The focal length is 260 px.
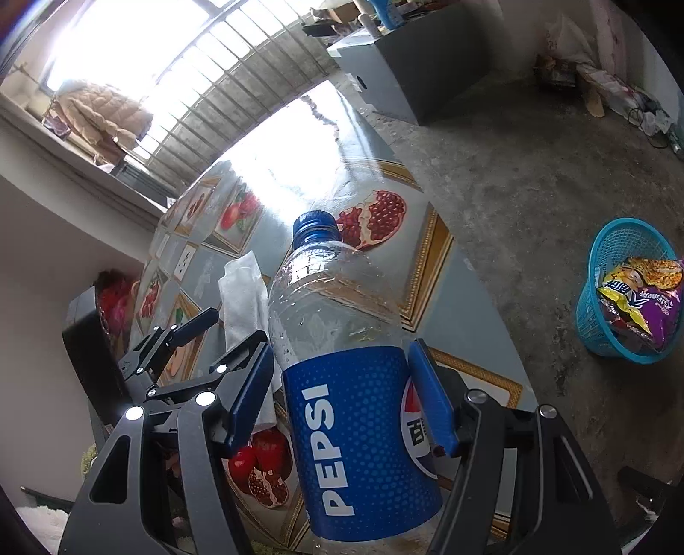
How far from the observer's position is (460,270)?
0.485 feet

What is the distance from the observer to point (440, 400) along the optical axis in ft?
0.248

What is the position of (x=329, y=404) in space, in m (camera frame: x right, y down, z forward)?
(-0.004, 0.044, 0.088)

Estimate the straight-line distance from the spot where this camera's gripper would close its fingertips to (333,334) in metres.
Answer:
0.032

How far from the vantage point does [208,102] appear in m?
1.678

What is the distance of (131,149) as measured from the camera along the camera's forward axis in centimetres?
126.3

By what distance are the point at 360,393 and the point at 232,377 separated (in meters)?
0.048

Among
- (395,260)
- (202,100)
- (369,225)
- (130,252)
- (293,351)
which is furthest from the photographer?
(202,100)

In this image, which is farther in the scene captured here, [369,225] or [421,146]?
[421,146]

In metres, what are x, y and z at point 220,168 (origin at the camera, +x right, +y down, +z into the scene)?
(-0.238, -0.228, 0.456)

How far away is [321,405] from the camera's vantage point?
0.089m

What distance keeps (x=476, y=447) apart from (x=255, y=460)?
18.0cm

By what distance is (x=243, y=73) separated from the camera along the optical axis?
1.565m

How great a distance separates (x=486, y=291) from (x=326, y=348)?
99 millimetres

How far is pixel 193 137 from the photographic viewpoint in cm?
189.6

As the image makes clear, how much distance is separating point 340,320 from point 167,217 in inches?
27.07

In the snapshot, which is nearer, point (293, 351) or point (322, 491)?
point (322, 491)

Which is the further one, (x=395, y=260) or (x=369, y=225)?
(x=369, y=225)

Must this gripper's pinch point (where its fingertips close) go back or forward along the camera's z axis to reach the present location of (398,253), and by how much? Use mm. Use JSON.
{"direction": "forward", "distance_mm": 44}

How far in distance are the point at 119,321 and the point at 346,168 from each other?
1379 mm

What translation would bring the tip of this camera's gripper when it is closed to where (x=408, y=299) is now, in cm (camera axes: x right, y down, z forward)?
(4.1, -2.6, 2.7)

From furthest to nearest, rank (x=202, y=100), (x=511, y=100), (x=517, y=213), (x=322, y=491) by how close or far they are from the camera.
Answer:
1. (x=202, y=100)
2. (x=511, y=100)
3. (x=517, y=213)
4. (x=322, y=491)

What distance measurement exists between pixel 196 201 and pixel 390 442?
541 millimetres

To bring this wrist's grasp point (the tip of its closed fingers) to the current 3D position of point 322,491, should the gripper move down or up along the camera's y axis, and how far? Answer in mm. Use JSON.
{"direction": "down", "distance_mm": 40}

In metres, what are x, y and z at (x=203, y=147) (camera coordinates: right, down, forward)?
(-1.291, -1.278, 2.019)

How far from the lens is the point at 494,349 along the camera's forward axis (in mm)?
120

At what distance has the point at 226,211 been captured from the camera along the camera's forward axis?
349mm
